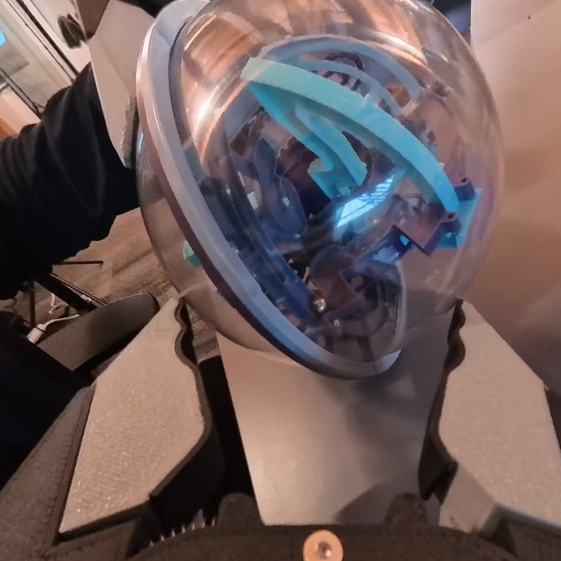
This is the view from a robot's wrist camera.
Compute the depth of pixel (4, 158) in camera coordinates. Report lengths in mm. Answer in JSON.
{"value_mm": 341}

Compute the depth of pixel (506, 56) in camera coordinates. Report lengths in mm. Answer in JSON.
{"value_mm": 360}

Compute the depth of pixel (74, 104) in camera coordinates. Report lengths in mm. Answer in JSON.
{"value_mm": 295}

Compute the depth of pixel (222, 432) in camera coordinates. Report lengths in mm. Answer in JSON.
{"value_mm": 289}

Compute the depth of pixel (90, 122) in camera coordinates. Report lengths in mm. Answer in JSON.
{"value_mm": 297}

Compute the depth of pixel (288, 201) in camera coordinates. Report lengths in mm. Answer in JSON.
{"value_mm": 101}

